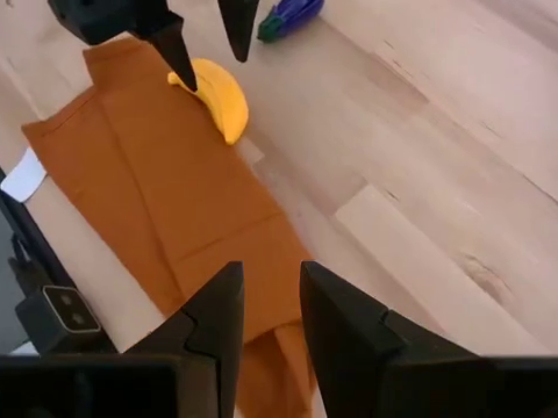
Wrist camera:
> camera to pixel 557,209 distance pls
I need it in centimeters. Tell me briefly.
The estimated depth of pixel 557,209 from the camera is 30.8 centimetres.
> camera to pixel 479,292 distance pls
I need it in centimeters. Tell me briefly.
The estimated depth of pixel 479,292 from the camera is 29.1 centimetres.
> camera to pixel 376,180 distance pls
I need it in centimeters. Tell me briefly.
The estimated depth of pixel 376,180 from the camera is 32.2 centimetres.
